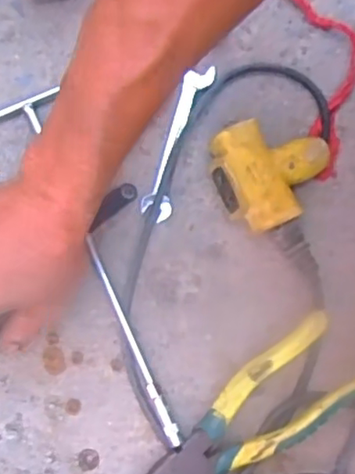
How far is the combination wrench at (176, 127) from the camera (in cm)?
49.6
